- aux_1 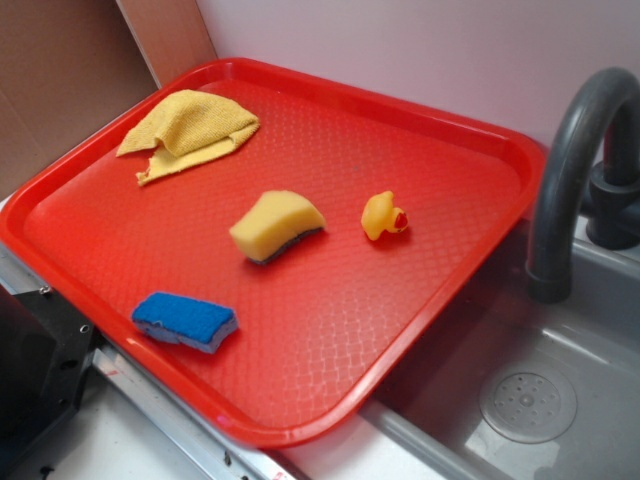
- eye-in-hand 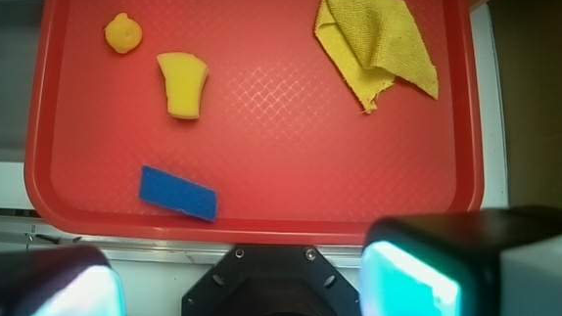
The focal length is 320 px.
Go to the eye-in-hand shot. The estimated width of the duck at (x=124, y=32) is 0.03 meters.
